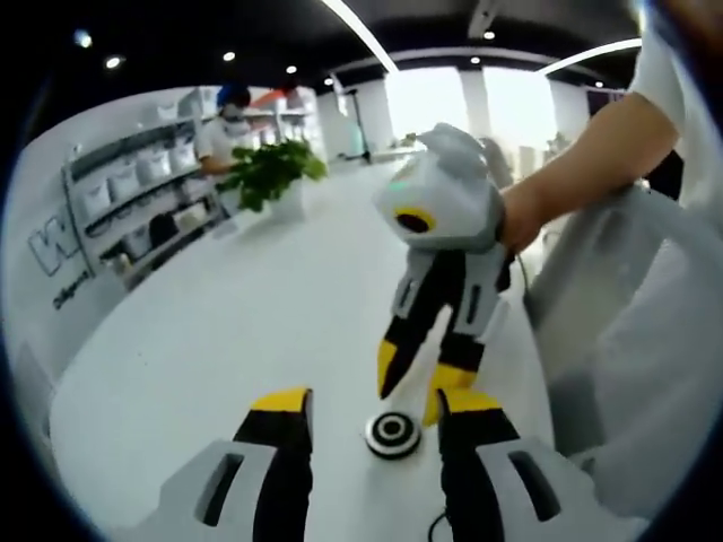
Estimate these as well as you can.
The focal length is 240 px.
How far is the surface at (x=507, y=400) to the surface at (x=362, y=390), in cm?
Around 13 cm.

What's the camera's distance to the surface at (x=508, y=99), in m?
Looks like 3.00 m.

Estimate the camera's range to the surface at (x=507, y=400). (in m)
The depth is 0.16 m.

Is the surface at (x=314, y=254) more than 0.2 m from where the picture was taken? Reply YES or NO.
YES.

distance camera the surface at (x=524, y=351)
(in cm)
It's 20 cm away.

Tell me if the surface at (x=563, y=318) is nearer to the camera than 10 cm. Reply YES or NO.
NO.

